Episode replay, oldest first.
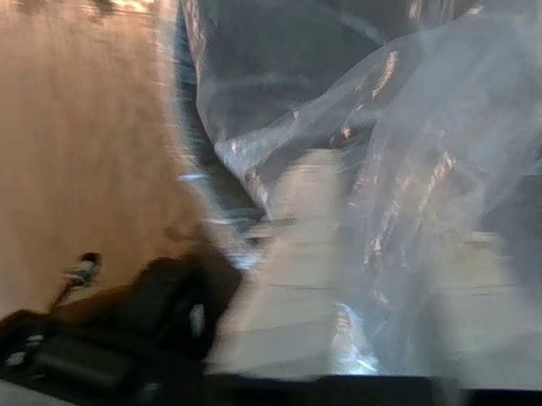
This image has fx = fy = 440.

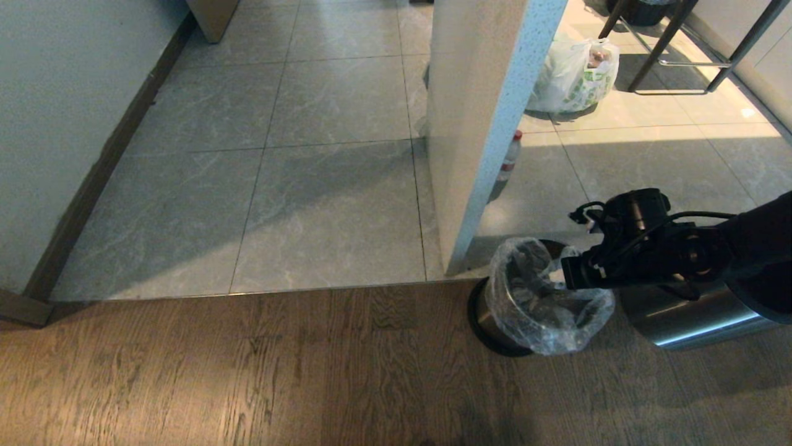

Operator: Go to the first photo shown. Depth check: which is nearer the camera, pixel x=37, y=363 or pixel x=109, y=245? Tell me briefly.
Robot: Pixel x=37, y=363.
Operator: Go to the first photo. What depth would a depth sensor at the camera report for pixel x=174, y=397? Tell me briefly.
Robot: Maybe 47.3 centimeters.
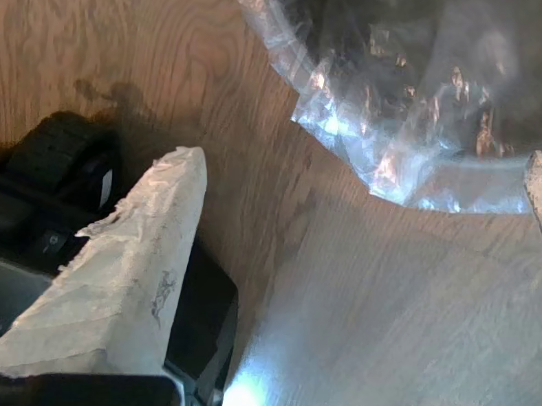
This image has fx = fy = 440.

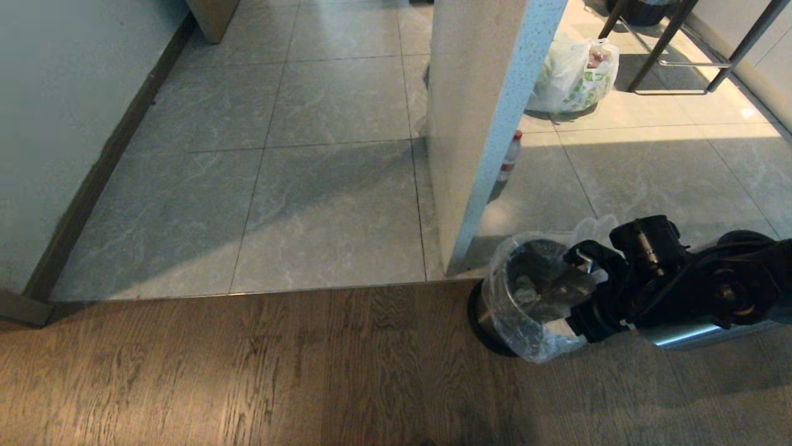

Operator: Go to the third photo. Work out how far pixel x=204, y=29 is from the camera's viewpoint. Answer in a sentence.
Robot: The camera is 48.1 centimeters from pixel x=204, y=29.
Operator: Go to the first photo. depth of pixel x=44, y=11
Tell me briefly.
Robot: Roughly 55.7 centimeters from the viewpoint.
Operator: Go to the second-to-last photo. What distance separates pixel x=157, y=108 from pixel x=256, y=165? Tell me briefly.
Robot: approx 13.3 centimeters
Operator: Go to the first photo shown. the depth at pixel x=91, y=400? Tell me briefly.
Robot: Roughly 46.0 centimeters.
